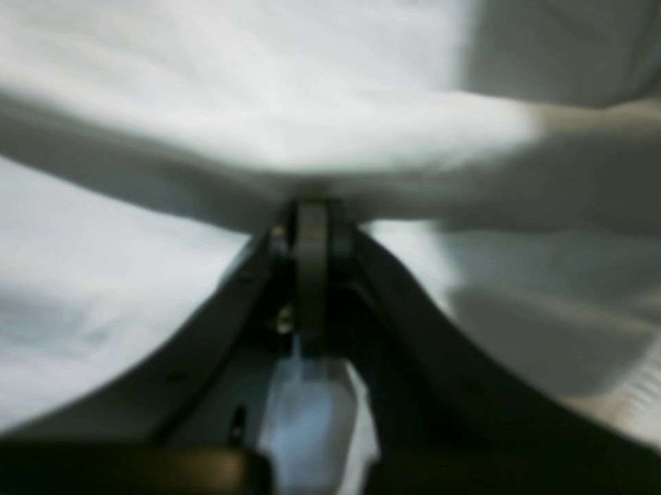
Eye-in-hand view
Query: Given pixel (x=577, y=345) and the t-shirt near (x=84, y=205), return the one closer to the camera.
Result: t-shirt near (x=84, y=205)
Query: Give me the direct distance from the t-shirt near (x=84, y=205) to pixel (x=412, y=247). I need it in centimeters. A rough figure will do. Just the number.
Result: 11
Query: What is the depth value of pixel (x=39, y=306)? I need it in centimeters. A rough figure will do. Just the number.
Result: 11
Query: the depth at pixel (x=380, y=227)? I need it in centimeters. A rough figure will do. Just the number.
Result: 13
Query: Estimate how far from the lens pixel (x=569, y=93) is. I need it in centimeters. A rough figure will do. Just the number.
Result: 15
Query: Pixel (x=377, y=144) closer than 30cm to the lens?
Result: Yep
